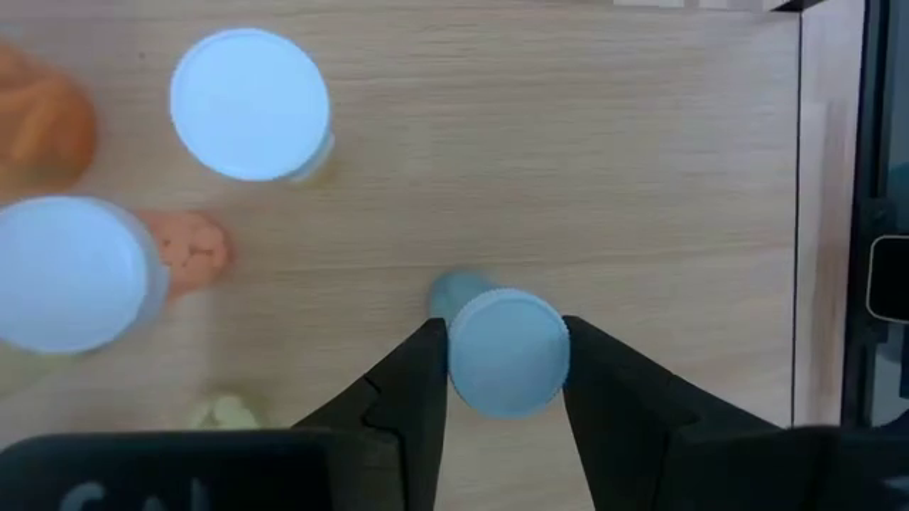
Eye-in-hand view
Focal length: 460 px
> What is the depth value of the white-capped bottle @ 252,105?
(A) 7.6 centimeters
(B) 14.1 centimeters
(A) 7.6 centimeters
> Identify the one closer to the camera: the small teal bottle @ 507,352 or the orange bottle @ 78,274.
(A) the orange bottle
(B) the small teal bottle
(A) the orange bottle
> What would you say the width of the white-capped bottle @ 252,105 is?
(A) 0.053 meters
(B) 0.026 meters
(B) 0.026 meters
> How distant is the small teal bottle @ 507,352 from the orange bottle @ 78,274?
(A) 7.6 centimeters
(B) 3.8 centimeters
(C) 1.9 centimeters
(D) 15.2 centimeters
(A) 7.6 centimeters
